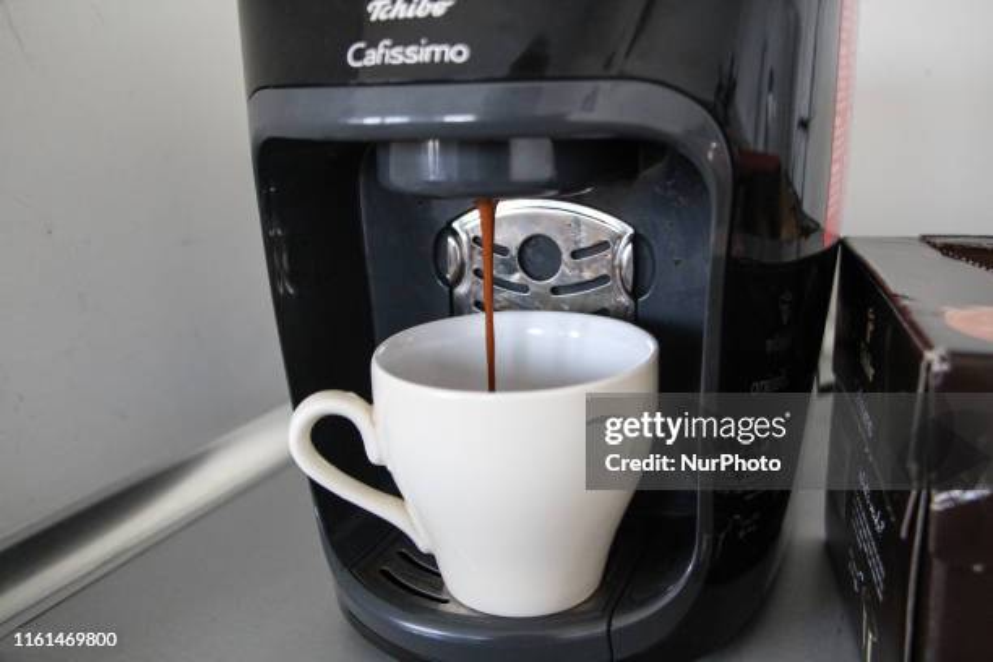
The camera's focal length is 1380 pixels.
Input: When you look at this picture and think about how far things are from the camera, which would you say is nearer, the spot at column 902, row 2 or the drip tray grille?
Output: The drip tray grille is nearer.
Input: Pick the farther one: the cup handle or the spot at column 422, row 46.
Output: The cup handle is further.
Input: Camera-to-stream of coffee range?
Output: Looks like 43.2 centimeters.
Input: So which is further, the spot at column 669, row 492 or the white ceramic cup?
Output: The spot at column 669, row 492 is deeper.
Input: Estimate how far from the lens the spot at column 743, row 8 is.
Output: 36.2 centimeters from the camera.
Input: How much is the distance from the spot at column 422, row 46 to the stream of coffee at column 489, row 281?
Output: Somewhere around 9.2 centimeters.
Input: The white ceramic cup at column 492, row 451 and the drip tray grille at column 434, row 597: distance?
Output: I get 7.4 centimeters.
